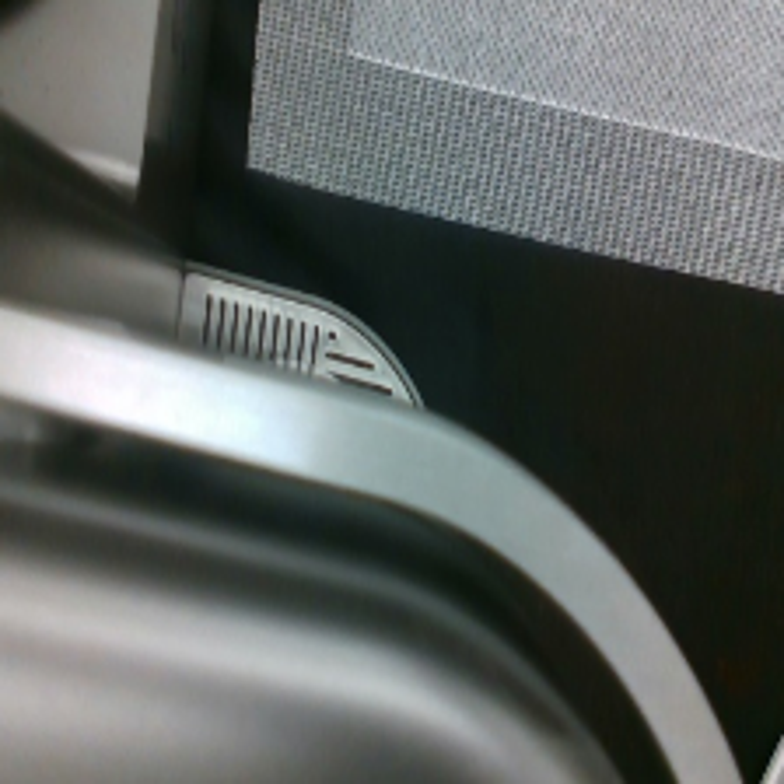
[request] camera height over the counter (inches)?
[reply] The camera is at 15.4 inches.
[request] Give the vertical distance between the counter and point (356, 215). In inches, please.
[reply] Its height is 0.0 inches.
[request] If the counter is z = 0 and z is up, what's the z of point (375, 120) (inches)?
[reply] It's 0.0 inches up.
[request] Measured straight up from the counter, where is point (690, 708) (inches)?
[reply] It's 11.6 inches up.
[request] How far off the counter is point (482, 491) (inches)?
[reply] It's 11.5 inches up.
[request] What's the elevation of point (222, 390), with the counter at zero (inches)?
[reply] Its height is 11.4 inches.
